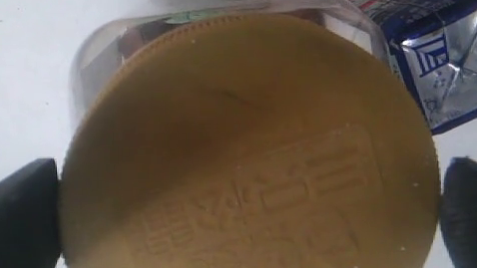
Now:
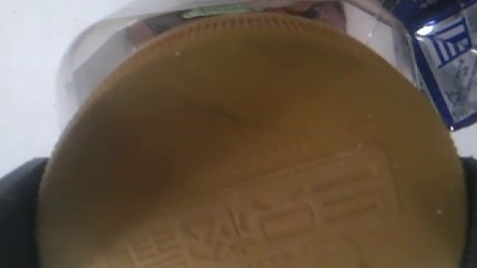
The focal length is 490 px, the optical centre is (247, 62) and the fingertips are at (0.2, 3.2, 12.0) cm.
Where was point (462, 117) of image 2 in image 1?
[437, 124]
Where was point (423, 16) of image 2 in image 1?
[409, 30]
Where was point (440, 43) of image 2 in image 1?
[422, 55]
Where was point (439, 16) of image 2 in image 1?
[423, 31]
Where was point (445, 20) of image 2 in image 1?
[428, 35]
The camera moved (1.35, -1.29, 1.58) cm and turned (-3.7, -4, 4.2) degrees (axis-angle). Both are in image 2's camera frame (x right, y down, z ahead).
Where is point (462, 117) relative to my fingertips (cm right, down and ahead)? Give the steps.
Match in image 1: (437, 124)
Lens distortion: small
Without the rotation = (437, 124) rotated by (3.7, 4, -4.2) degrees = (479, 78)
Disparity in y = 78 - 117 = -39 px
Pixels from centre = 78 - 62 = 16 px
Depth = (focal length * move down - pixels from centre * move ahead) / disparity = (490 * (-1.29) - 16 * 1.58) / (-39) = (-632.1 - 25.28) / (-39) = -657.38 / (-39) = 16.9 cm
Right of the camera = (x - centre x) * depth / focal length = (462 - 247) * 16.9 / 490 = 7.4 cm
Down from the camera = (y - centre y) * depth / focal length = (117 - 62) * 16.9 / 490 = 1.9 cm
From the fingertips = (right, down, depth) - fingertips = (7.4, 1.9, 16.9) - (0.2, 3.2, 12.0) = (7.2, -1.3, 4.9) cm
If I closed now, would that point be between the fingertips? no
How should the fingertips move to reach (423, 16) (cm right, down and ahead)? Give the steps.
Match in image 1: (409, 30)
Lens distortion: small
Without the rotation = (409, 30) rotated by (3.7, 4, -4.2) degrees = (445, -17)
Disparity in y = -17 - 16 = -33 px
Pixels from centre = -17 - 62 = -79 px
Depth = (focal length * move down - pixels from centre * move ahead) / disparity = (490 * (-1.29) - (-79) * 1.58) / (-33) = (-632.1 - (-124.82)) / (-33) = -507.28 / (-33) = 15.4 cm
Right of the camera = (x - centre x) * depth / focal length = (423 - 247) * 15.4 / 490 = 5.5 cm
Down from the camera = (y - centre y) * depth / focal length = (16 - 62) * 15.4 / 490 = -1.4 cm
From the fingertips = (right, down, depth) - fingertips = (5.5, -1.4, 15.4) - (0.2, 3.2, 12.0) = (5.3, -4.6, 3.4) cm
If I closed now, would that point be between the fingertips? no
